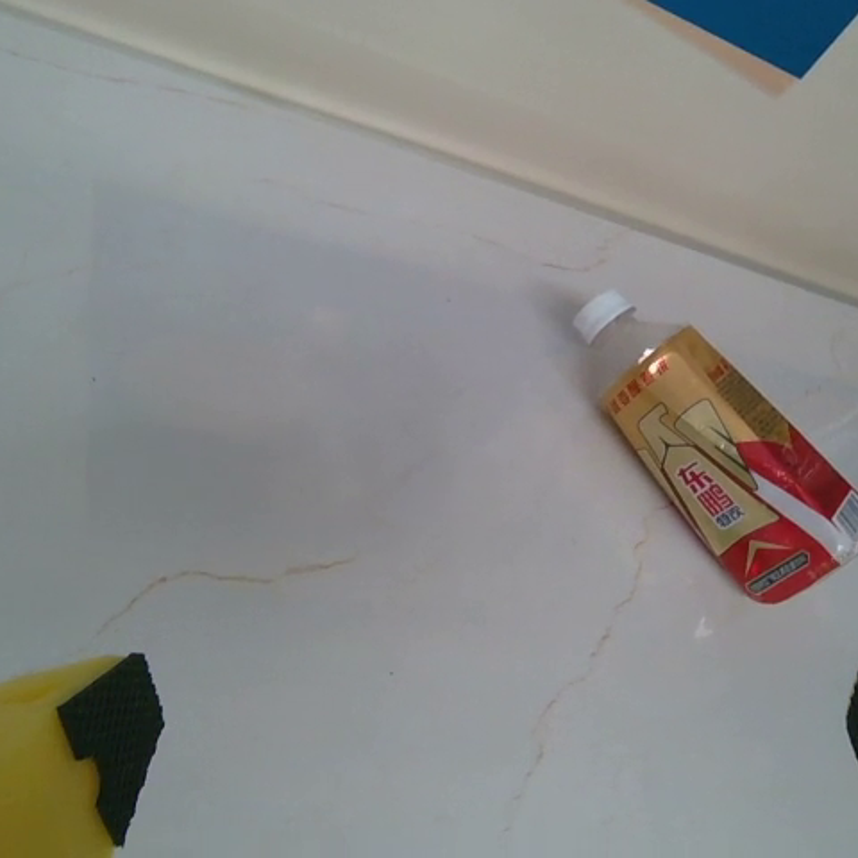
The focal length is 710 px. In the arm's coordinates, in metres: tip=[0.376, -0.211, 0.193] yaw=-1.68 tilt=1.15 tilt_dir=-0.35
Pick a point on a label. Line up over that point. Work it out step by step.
Label: pixel (762, 499)
Going straight down, the gripper lands at: (242, 840)
Gap right in the image: about 0.203 m
Gap up in the image: about 0.146 m
Image right, in the arm's axes = (cos(yaw), sin(yaw)) = (cos(-1.68), sin(-1.68)) = (-0.109, -0.994)
Image up, in the arm's axes = (-sin(yaw), cos(yaw)) = (0.994, -0.109)
Move = gap right * image right + gap up * image up = 0.203 * (-0.109, -0.994) + 0.146 * (0.994, -0.109) = (0.123, -0.218) m
New position = tip + move = (0.376, -0.211) + (0.123, -0.218) = (0.499, -0.429) m
Distance to move = sqrt(0.123^2 + (-0.218)^2) = 0.250 m
Lined up to begin with (within 0.02 m)? 0.250 >= 0.02, so no
